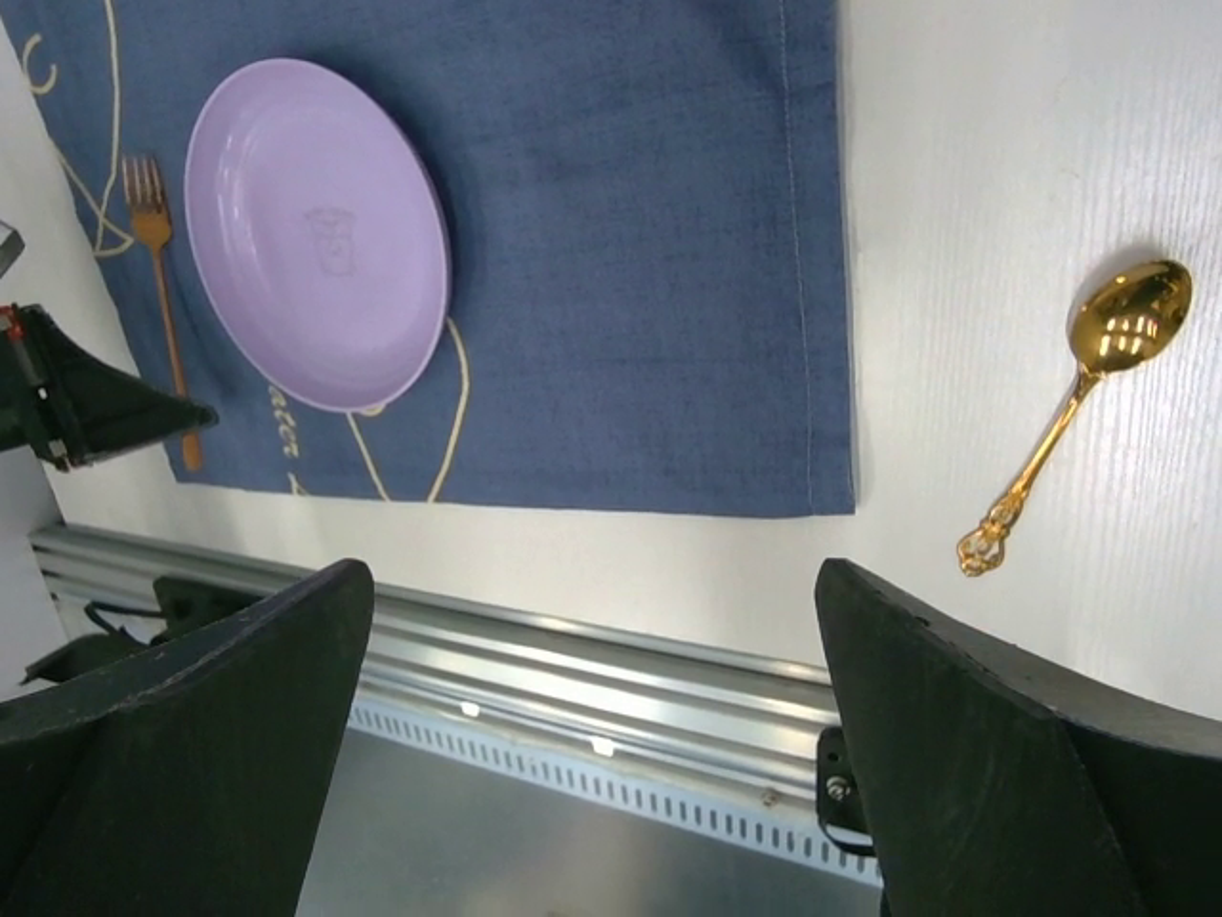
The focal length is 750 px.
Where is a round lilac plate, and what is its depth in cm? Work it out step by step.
Position in the image: (316, 228)
Opposite edges: (236, 74), (396, 393)
Span in the image = sqrt((396 - 236)^2 + (393 - 74)^2) = 357 px
Actual span ≈ 19.6 cm
Distance = focal length * actual span / span in the image = 750 * 19.6 / 357 = 41.2 cm
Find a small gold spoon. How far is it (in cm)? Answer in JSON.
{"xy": [1131, 319], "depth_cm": 28.7}
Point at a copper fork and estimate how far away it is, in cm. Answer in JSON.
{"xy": [142, 176], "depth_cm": 50.5}
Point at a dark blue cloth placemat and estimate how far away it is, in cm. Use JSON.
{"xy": [631, 153], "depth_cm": 35.9}
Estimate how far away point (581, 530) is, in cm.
46.5
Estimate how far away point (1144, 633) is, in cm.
34.7
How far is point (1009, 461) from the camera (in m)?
0.344
